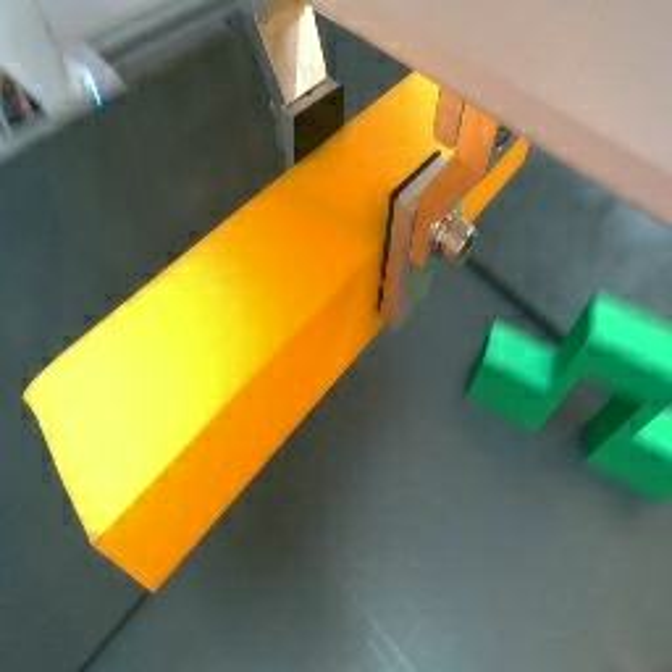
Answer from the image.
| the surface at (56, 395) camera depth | 0.092 meters. |
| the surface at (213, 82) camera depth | 0.273 meters. |
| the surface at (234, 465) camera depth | 0.108 meters. |
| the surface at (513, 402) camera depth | 0.331 meters. |
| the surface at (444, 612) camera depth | 0.277 meters. |
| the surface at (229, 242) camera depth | 0.115 meters. |
